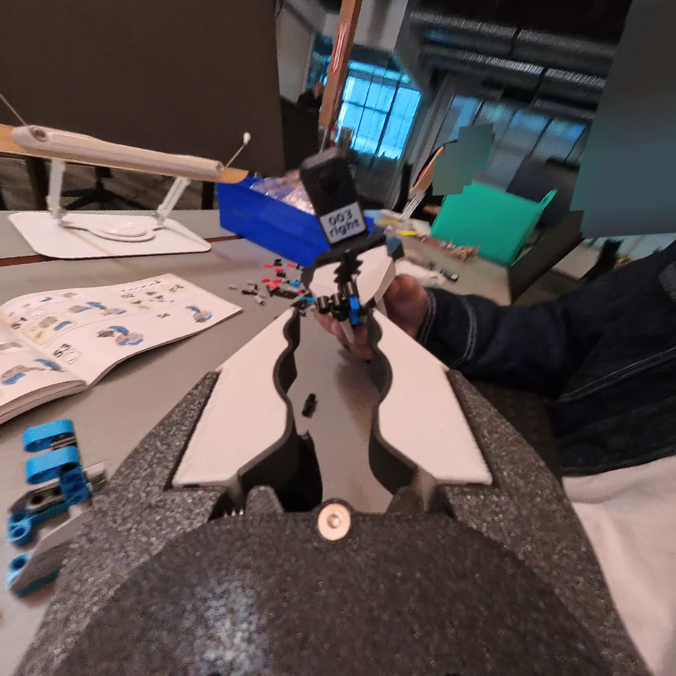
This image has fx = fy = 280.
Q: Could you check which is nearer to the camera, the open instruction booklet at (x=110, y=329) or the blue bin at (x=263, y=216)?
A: the open instruction booklet
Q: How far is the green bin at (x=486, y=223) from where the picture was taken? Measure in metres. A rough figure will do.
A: 1.24 metres
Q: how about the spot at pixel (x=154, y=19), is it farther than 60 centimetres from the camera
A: no
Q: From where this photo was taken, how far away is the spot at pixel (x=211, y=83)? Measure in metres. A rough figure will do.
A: 0.40 metres
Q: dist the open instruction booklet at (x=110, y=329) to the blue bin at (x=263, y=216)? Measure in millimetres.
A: 377 millimetres
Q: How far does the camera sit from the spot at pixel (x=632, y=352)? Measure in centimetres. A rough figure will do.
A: 27 centimetres
